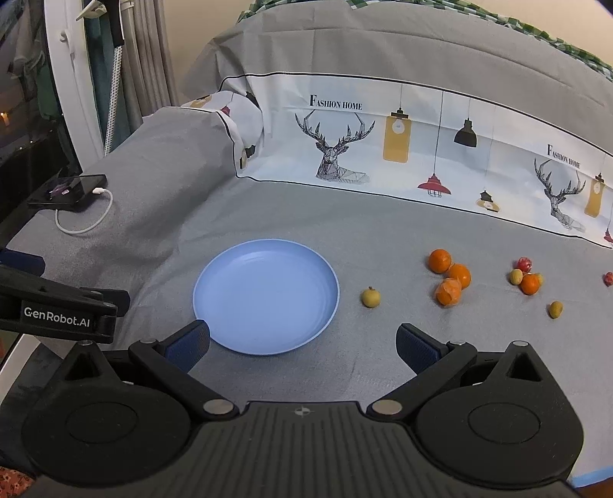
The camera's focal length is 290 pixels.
[request] Would you say the surface at (126, 365) is behind the surface at (279, 18), depth-wise, from the camera's view? (Y/N)
[reply] N
[request] Distance of the surface at (350, 117) from the lens (cm)?
[reply] 62.2 cm
[request] How far away from the viewer does the surface at (502, 117) sit (cm)?
[reply] 49.3 cm
[request] Work out how far the surface at (147, 278) is from the camera's viewpoint. I need it in cm.
[reply] 40.6 cm
